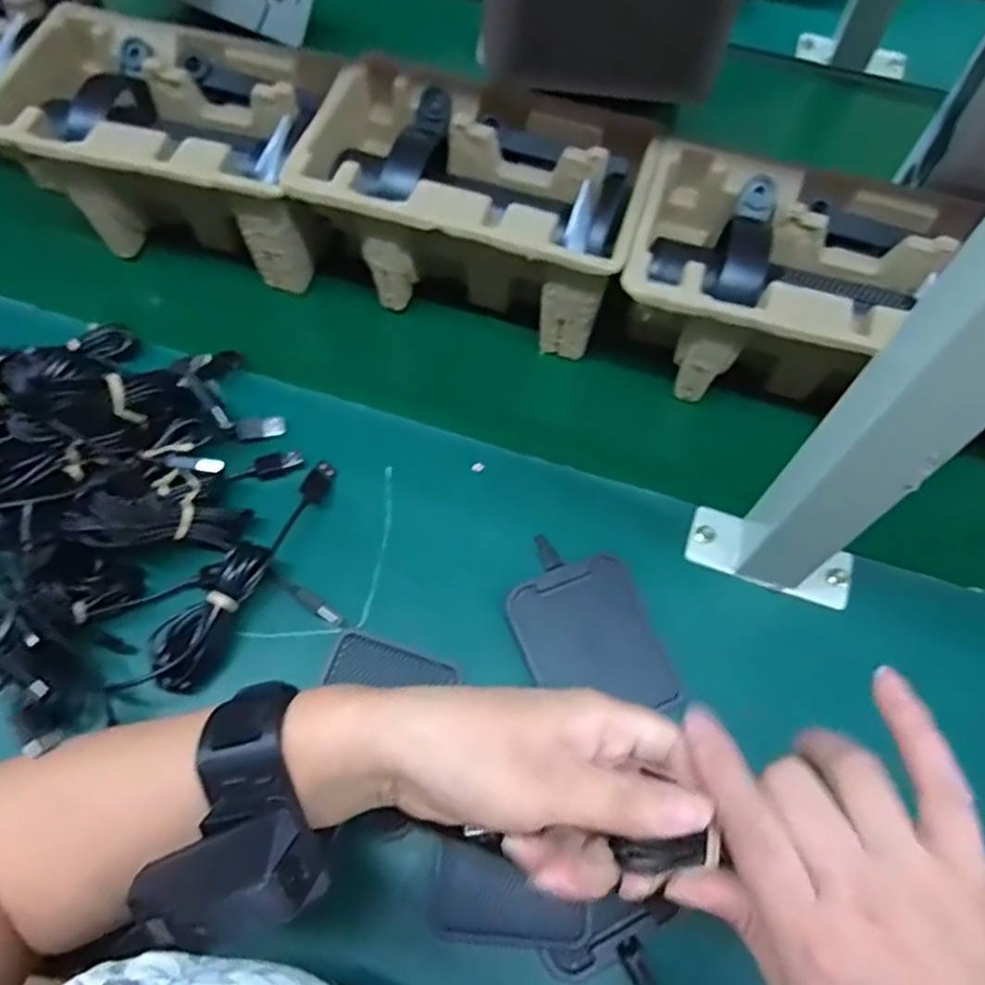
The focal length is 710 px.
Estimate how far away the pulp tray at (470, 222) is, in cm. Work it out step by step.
Endpoints: (292, 152), (629, 246)
Physical size ≈ 25.1 cm
Size in the image = √((629 − 292)² + (246 − 152)²) = 350 px
Distance from the camera = focal length × physical size ÷ size in the image = 710 × 25.1 ÷ 350 = 50.9 cm
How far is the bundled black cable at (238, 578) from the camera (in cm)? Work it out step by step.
Endpoints: (330, 463), (159, 687)
Physical size ≈ 16.7 cm
Size in the image = √((330 − 159)² + (687 − 463)²) = 282 px
Distance from the camera = focal length × physical size ÷ size in the image = 710 × 16.7 ÷ 282 = 42.0 cm
